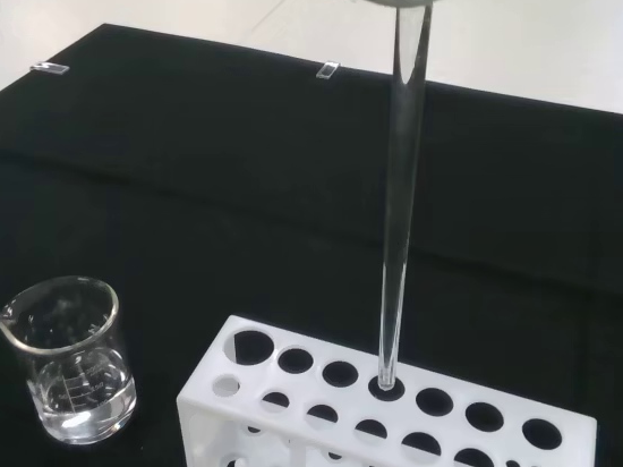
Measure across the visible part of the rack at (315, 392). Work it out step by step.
Actual size ~ 22.9 cm
Opposite edges: (179, 413), (578, 413)
Size in pixels = 578 - 179 = 399 px
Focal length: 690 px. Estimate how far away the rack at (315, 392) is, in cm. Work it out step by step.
Distance = focal length * actual size / size in pixels = 690 * 22.9 / 399 = 39.6 cm
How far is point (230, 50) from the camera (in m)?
0.964
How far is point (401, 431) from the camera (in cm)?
38.4
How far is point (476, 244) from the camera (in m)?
0.650
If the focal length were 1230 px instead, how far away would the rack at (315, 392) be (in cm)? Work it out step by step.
Distance = focal length * actual size / size in pixels = 1230 * 22.9 / 399 = 70.6 cm
